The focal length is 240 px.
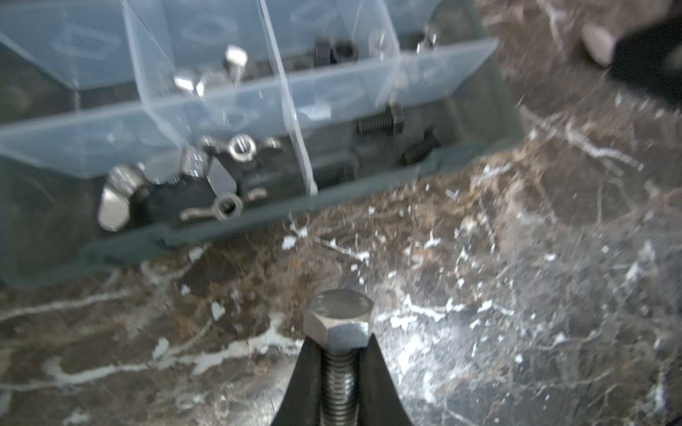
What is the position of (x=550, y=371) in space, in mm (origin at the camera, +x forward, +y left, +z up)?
(185, -164, -115)

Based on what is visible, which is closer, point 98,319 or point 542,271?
point 98,319

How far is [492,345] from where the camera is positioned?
18.3cm

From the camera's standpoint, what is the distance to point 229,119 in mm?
147

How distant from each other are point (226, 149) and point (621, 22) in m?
0.428

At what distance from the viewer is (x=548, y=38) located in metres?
0.244

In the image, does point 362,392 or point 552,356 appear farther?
point 552,356

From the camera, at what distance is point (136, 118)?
125 millimetres

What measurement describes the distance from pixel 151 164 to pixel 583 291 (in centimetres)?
34.2

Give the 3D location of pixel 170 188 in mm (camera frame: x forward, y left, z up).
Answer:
(169, 119, 16)

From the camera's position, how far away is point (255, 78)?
0.632 ft

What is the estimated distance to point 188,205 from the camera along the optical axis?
0.169 metres

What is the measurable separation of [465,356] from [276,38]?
265 millimetres

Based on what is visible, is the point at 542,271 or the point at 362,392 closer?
the point at 362,392

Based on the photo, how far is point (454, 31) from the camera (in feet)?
0.621

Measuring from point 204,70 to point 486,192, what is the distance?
24.8 centimetres

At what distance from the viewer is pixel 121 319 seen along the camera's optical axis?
0.154 metres
